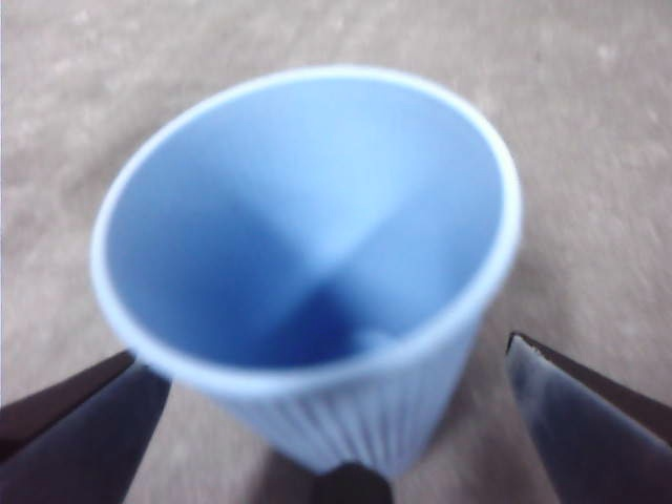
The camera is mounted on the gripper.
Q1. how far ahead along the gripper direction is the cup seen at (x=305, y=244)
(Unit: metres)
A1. ~0.018 m.

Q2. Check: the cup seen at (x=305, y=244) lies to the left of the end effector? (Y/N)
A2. Y.

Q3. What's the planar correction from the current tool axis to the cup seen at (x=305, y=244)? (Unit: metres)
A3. 0.012 m to the left, then 0.023 m up.

